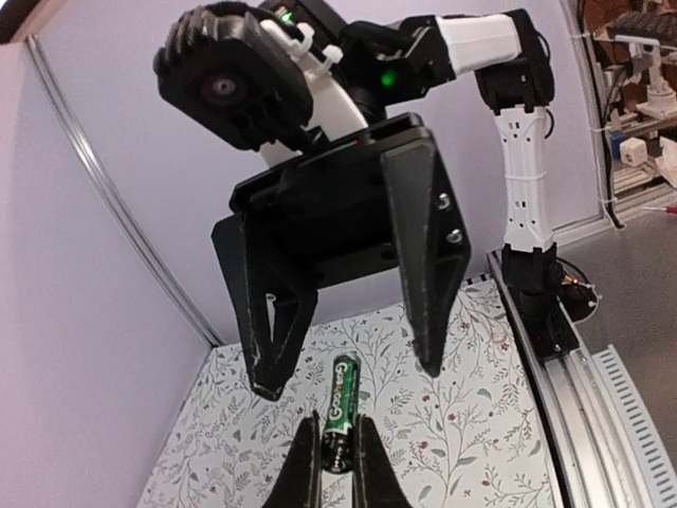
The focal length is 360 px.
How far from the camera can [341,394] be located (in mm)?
101

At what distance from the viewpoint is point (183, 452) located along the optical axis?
600mm

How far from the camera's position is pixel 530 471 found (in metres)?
0.334

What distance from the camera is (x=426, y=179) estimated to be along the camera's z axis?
4.80 inches

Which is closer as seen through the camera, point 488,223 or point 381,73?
point 381,73

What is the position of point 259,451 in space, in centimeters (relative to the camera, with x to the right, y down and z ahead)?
(-12.9, 34.5, 54.2)

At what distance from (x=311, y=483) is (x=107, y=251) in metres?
0.821

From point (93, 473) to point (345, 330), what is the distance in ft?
1.929

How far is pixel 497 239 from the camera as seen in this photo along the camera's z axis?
712 mm

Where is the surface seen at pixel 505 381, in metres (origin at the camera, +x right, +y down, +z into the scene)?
(0.248, 0.193, 0.464)

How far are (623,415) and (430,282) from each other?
436 millimetres

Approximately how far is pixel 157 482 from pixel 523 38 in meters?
0.927

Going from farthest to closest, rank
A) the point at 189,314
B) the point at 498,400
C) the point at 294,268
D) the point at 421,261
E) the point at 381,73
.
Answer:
the point at 189,314, the point at 498,400, the point at 381,73, the point at 294,268, the point at 421,261

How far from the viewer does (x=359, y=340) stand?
69.0cm

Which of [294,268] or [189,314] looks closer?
[294,268]

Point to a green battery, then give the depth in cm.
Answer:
[341,406], 9.7 cm

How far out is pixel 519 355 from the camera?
50.9cm

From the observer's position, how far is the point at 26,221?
52.3cm
